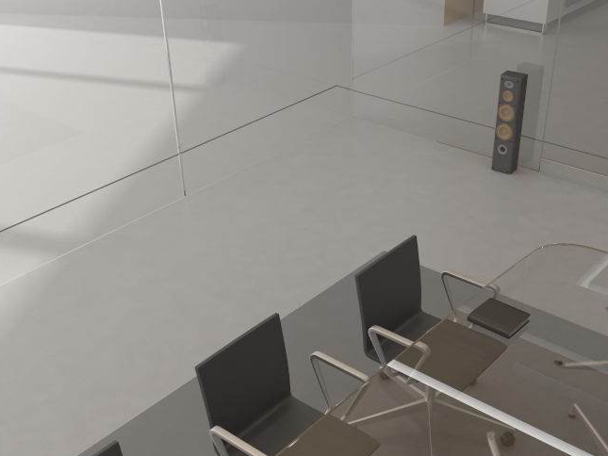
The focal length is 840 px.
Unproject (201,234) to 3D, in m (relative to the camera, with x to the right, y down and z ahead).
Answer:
(-0.66, 0.04, 5.35)

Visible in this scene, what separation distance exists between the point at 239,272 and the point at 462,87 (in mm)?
2359

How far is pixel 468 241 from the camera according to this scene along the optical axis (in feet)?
17.0

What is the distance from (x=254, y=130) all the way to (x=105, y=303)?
1.99 metres

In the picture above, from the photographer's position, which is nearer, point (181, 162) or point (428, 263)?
point (428, 263)

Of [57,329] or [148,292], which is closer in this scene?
[57,329]

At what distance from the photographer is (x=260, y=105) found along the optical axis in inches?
241

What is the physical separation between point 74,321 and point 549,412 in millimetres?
2733

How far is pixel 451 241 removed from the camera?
518 centimetres

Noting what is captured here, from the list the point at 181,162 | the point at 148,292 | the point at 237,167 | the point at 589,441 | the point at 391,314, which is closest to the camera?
the point at 589,441

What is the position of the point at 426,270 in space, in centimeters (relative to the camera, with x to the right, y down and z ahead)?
(72, 25, 488)

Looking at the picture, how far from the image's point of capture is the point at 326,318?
4.49 m

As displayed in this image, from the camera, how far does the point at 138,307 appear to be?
4642 mm

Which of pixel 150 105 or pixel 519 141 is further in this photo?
pixel 519 141

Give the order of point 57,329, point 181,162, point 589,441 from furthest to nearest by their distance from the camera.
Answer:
point 181,162, point 57,329, point 589,441

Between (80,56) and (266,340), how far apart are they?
249 centimetres

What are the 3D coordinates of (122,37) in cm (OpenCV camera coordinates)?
(-108, -113, 502)

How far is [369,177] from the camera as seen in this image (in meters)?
6.00

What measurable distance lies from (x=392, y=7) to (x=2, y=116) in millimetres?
3058

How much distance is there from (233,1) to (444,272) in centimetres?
279

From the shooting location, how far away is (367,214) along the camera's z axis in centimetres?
552

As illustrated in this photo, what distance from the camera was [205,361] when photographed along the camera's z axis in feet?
9.56

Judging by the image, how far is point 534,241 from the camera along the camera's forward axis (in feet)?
16.9
